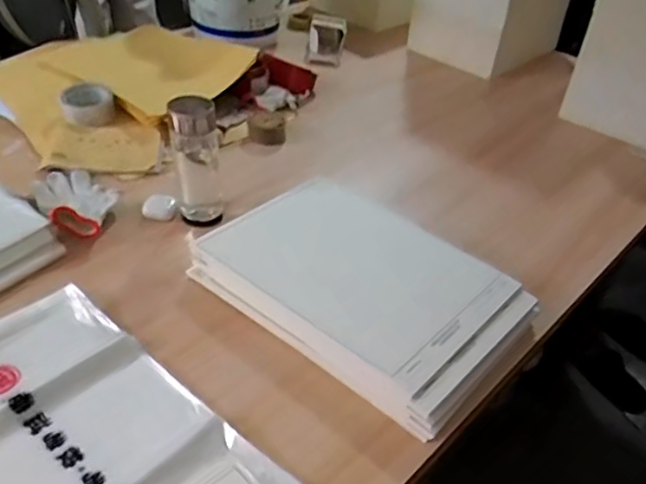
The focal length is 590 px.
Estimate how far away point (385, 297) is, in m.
0.75
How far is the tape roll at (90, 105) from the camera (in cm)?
107.4
